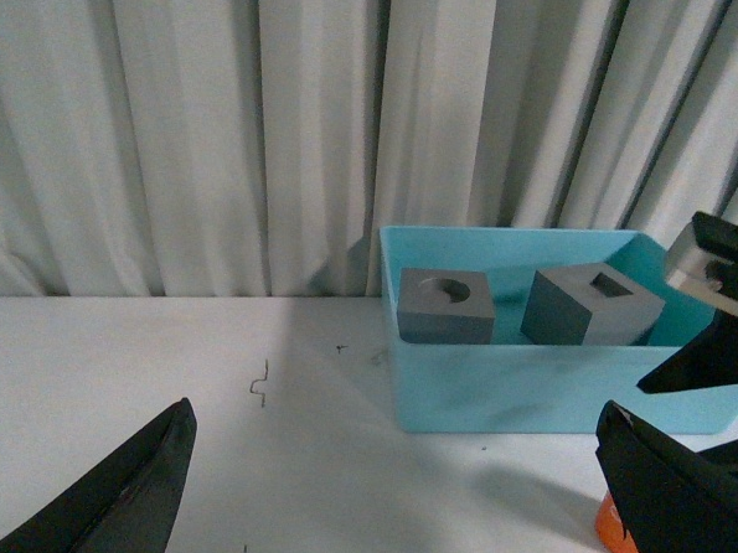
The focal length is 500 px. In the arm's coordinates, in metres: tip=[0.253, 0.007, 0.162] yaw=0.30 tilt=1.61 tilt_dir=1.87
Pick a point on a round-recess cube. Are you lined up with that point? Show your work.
Round-recess cube: at (445, 308)
Spot straight below the gripper: below the image
Offset right in the image ≈ 0.093 m
Offset up in the image ≈ 0.312 m
Image right, in the arm's axes = (cos(yaw), sin(yaw)) = (cos(0.30), sin(0.30)) = (0.955, 0.296)
Image up, in the arm's axes = (-sin(yaw), cos(yaw)) = (-0.296, 0.955)
Move = offset right * image right + offset up * image up = 0.093 * (0.955, 0.296) + 0.312 * (-0.296, 0.955) = (-0.004, 0.325) m
Goal = tip + move = (0.253, 0.007) + (-0.004, 0.325) = (0.249, 0.332) m
Distance to move = sqrt((-0.004)^2 + 0.325^2) = 0.325 m
Lined up (within 0.02 m)? 0.325 >= 0.02, so no
